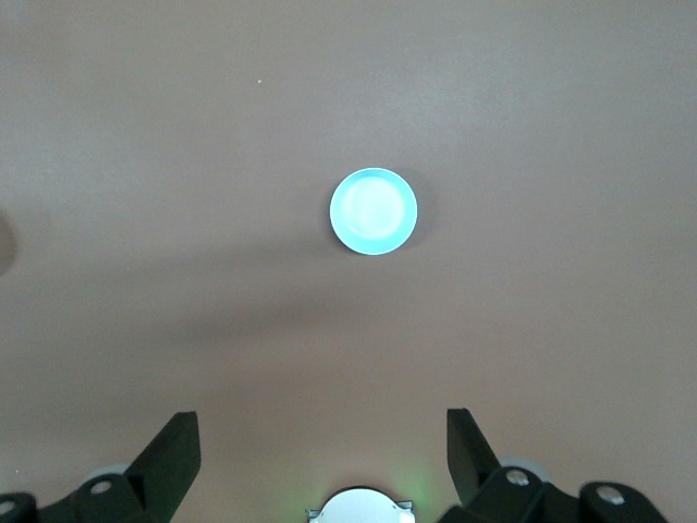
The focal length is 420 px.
### the depth at the spot at pixel (281,402)?
0.701 m

### the depth at the spot at pixel (102,333)?
0.682 m

### the depth at the spot at pixel (399,499)?
0.739 m

### the depth at the spot at pixel (450,283)?
0.648 m

### the depth at the spot at pixel (645,375)?
0.673 m

### the depth at the spot at pixel (96,317)?
0.675 m

### The spot at pixel (441,190) is how far from the camera?
0.617 m

